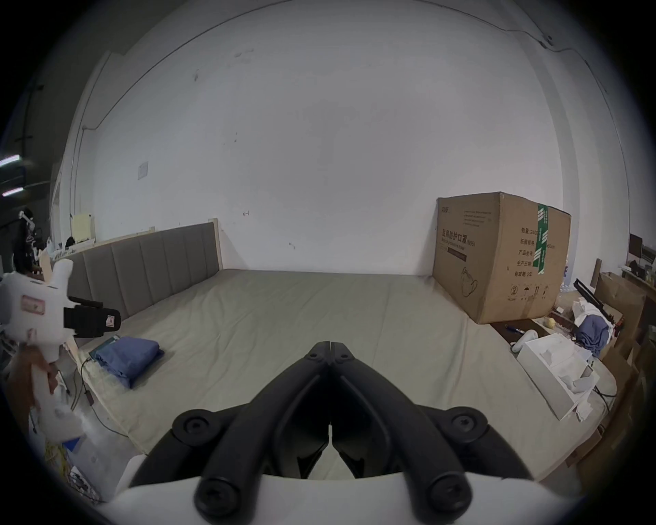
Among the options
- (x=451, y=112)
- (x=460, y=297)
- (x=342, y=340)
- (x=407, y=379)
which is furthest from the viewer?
(x=451, y=112)

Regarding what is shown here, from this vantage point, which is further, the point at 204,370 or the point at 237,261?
the point at 237,261

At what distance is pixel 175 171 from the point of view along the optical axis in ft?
4.040

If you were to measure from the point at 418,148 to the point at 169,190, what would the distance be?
1.999m

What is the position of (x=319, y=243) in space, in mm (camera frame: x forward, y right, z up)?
(1229, -53, 120)

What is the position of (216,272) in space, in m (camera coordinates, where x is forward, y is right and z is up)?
(1.275, -0.817, -0.072)

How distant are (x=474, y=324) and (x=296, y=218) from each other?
1114 millimetres

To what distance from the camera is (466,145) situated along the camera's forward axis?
894mm

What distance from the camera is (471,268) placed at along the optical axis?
67.4cm

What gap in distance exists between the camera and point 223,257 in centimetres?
135.7

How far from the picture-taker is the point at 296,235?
123.6 cm

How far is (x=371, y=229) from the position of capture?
1158mm

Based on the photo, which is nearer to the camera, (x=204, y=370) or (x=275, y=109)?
(x=204, y=370)

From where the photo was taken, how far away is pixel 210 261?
1210 millimetres

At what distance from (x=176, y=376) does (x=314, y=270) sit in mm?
1006

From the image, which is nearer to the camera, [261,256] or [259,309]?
[259,309]

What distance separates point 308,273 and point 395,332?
2.368ft

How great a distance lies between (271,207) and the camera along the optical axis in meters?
1.212

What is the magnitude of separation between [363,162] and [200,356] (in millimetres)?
1219

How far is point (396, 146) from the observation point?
99.7 centimetres

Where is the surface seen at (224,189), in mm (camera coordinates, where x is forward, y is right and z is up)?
(1220, -743, 533)

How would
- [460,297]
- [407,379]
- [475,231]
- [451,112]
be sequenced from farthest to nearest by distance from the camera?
1. [451,112]
2. [460,297]
3. [475,231]
4. [407,379]

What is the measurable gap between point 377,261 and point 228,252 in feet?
3.508
